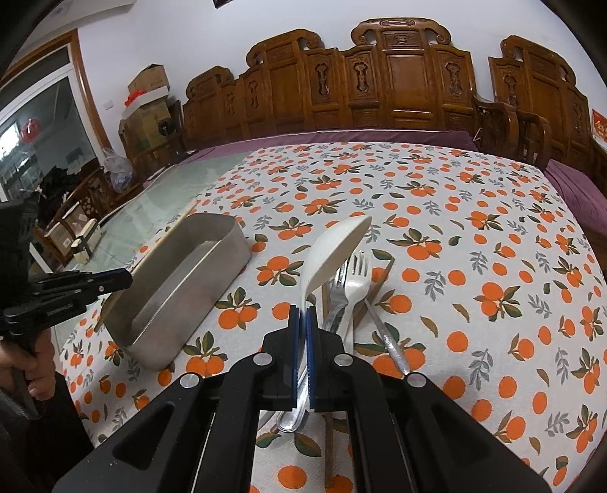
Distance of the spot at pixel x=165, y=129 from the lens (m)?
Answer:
Close to 1.397 meters.
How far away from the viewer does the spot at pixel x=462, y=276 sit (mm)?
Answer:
The camera is 204 millimeters from the spot at pixel x=462, y=276.
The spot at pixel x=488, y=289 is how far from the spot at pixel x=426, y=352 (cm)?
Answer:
Roughly 10.2 centimeters in a straight line.
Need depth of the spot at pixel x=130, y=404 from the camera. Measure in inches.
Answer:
That's 6.6 inches.
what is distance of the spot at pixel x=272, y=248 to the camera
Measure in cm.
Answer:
30.6 centimeters, roughly.
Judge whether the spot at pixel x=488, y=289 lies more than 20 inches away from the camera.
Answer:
No.
